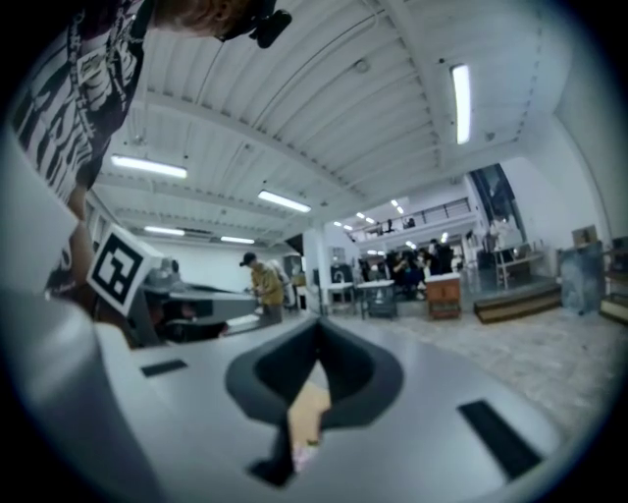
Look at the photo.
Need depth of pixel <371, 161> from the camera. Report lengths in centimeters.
It's 228.2 cm away.
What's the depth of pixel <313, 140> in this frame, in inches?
Depth: 70.3 in.
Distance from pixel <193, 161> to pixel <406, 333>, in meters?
approx 4.245 m
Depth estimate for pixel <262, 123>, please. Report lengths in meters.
Maybe 1.396 m.
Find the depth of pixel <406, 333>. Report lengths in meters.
Close to 1.900 m.
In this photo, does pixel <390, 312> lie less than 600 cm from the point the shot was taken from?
Yes.
